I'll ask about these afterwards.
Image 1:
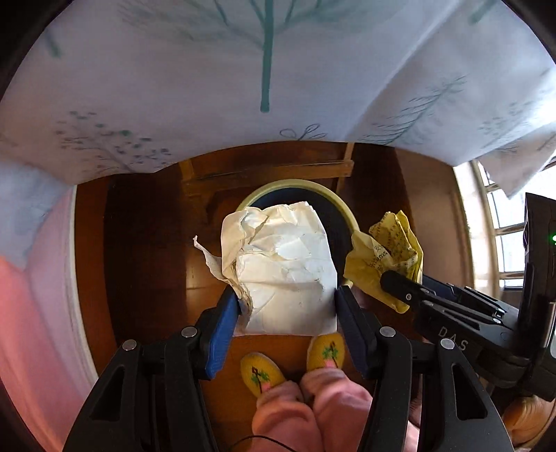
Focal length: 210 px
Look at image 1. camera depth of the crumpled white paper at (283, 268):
11 centimeters.
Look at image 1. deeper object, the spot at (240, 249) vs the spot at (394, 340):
The spot at (240, 249).
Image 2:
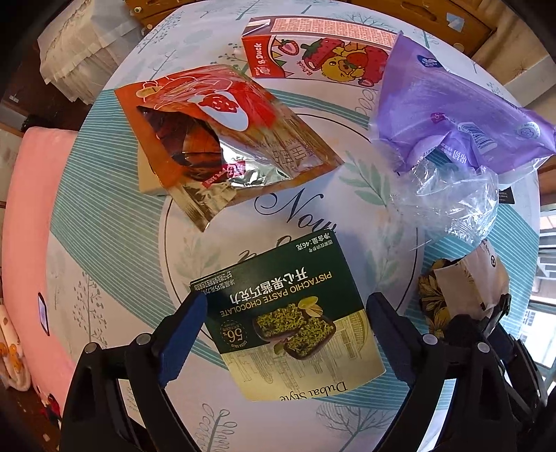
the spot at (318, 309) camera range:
10 centimeters.
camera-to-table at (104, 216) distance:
14 centimeters.
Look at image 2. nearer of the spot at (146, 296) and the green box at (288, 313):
The green box at (288, 313).
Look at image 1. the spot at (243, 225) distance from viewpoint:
12 centimeters.
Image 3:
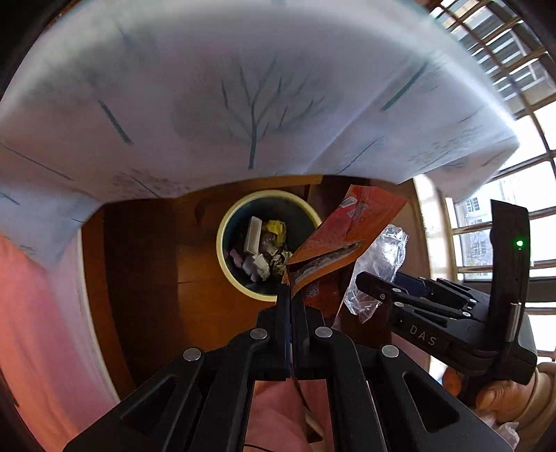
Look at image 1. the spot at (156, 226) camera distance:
64 centimeters.
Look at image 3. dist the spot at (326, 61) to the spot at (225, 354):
12 centimeters.
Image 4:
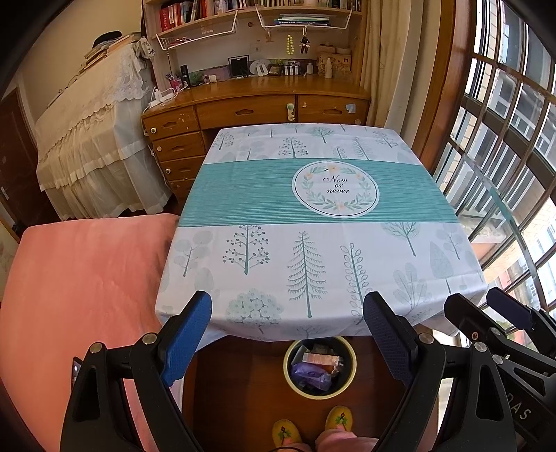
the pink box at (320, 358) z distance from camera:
70 centimeters.
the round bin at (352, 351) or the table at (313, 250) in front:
The table.
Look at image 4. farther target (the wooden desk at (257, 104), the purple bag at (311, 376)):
The wooden desk.
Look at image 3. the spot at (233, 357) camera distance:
6 centimeters.
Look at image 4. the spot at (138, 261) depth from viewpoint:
54 centimeters.
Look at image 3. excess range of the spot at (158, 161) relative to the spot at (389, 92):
2 centimeters.
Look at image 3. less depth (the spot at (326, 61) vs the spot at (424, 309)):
The spot at (326, 61).
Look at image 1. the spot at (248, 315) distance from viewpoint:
10 centimeters.
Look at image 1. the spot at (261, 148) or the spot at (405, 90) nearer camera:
The spot at (405, 90).
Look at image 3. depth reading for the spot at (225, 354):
6 centimeters.
